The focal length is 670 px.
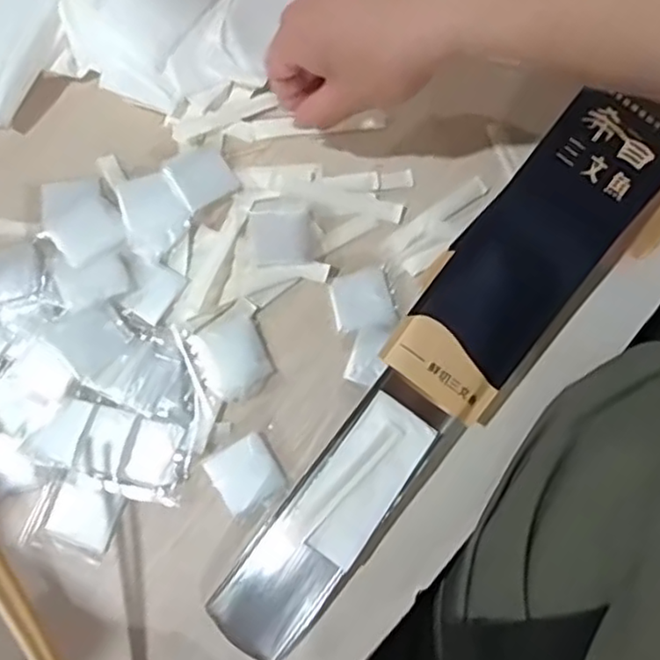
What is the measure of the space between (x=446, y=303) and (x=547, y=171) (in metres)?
0.11

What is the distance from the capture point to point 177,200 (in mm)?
451

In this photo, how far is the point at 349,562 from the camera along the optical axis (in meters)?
0.39

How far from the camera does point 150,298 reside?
43.6cm

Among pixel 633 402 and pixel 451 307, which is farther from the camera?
pixel 451 307

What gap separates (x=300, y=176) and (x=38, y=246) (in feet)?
0.59

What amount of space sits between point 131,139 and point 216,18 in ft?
0.32

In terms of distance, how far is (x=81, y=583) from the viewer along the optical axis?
0.41 meters

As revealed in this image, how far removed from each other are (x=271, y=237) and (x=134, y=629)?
0.840ft

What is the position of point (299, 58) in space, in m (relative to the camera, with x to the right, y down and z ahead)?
(-0.017, -0.154, 0.382)

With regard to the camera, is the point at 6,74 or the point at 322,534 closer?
the point at 322,534

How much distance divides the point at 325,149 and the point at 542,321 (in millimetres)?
188

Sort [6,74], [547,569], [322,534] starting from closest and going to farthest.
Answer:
[547,569]
[322,534]
[6,74]

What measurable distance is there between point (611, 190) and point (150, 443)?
1.078 feet

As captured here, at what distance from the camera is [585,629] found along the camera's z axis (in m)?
0.32

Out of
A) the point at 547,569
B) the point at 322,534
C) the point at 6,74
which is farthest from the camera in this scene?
the point at 6,74

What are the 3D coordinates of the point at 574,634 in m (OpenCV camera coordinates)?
(0.115, 0.143, 0.318)

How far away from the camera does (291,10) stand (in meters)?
0.37

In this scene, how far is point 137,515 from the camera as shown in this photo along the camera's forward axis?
1.373 feet

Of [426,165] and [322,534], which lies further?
[426,165]

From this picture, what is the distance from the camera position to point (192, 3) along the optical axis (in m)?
0.43

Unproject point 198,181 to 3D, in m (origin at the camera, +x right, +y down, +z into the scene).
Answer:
(-0.089, -0.100, 0.455)

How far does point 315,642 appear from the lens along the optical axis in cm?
40.3
